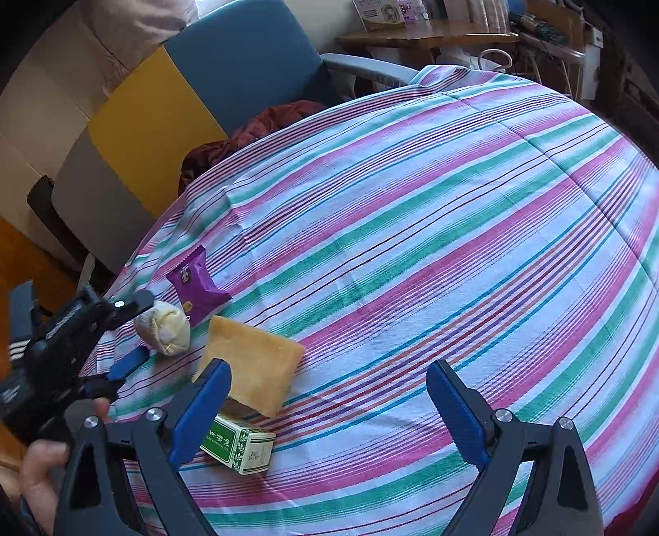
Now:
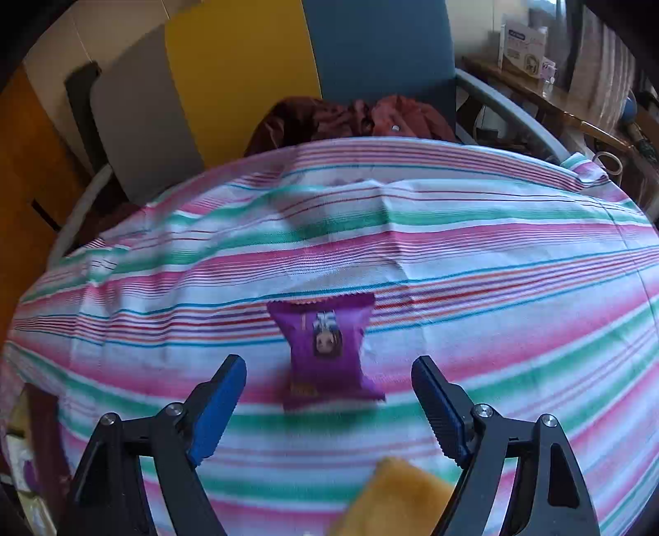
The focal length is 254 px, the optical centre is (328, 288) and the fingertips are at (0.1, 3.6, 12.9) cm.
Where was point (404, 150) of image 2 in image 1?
[247, 154]
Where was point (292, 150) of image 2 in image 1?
[186, 190]
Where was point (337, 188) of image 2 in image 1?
[206, 201]
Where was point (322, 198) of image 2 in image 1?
[198, 211]
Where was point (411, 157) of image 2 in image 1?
[254, 156]
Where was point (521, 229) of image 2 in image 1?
[326, 158]
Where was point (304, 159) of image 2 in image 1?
[192, 193]
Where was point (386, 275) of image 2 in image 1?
[233, 233]
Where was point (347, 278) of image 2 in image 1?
[214, 246]
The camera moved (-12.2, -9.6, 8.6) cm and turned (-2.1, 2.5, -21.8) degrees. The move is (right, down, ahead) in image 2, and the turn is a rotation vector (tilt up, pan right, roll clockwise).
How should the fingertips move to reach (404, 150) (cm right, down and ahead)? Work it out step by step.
In image 1: (247, 154)
Lens distortion: too large to triangulate
Depth ≈ 20.6 cm
Right of the camera ≈ 7.2 cm
Down from the camera ≈ -13.1 cm
Offset = (right, down, depth) - fingertips = (7.2, -13.1, 20.6) - (0.1, 3.6, 12.9) = (7.1, -16.7, 7.7) cm
Would closing now pinch that exact spot? no
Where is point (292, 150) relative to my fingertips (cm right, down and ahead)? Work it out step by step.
In image 1: (186, 190)
Lens distortion: too large to triangulate
Depth ≈ 22.2 cm
Right of the camera ≈ -3.5 cm
Down from the camera ≈ -13.6 cm
Offset = (right, down, depth) - fingertips = (-3.5, -13.6, 22.2) - (0.1, 3.6, 12.9) = (-3.6, -17.2, 9.3) cm
Would closing now pinch that exact spot? no
